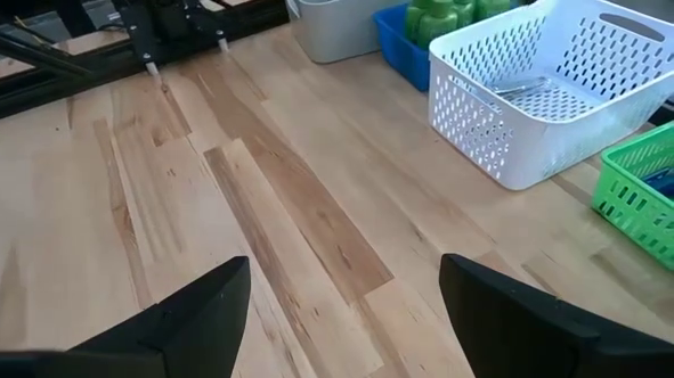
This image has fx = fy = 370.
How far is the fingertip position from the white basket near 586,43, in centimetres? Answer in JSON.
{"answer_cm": 43.2}

